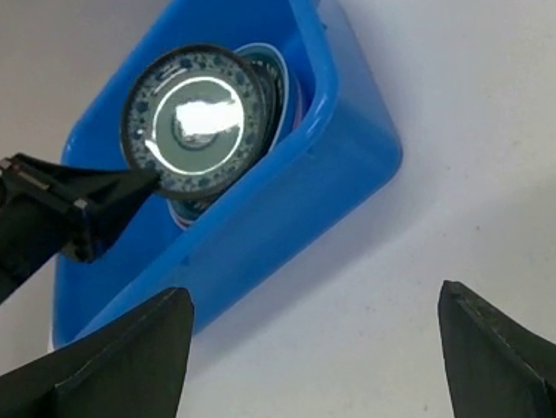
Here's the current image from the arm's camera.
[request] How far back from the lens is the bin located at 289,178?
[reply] Maybe 42.2 centimeters.
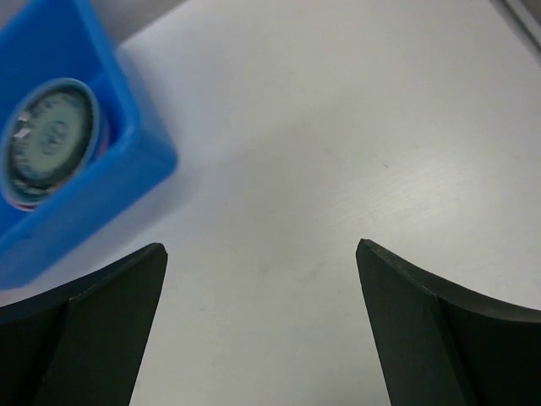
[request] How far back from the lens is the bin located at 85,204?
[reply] Maybe 39.0 centimeters.
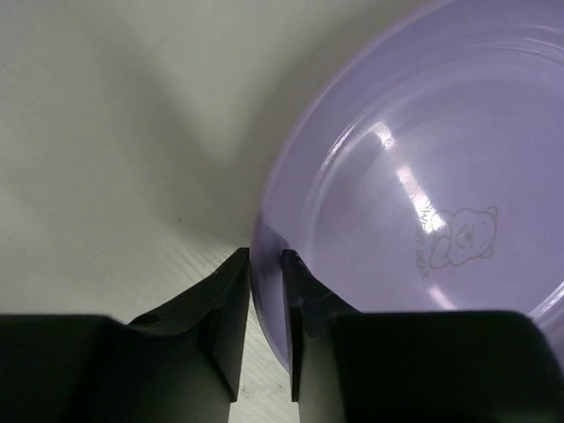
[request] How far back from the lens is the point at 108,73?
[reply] Maybe 12.5 centimeters.
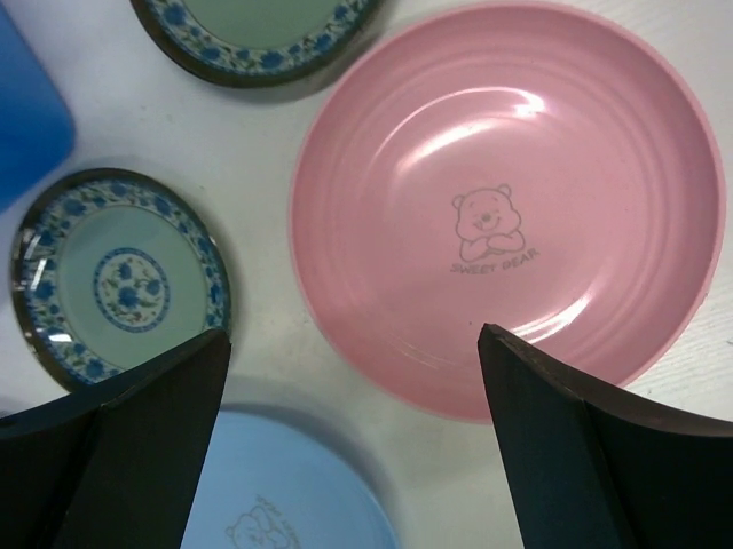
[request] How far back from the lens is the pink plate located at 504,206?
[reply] Maybe 23.3 centimeters.
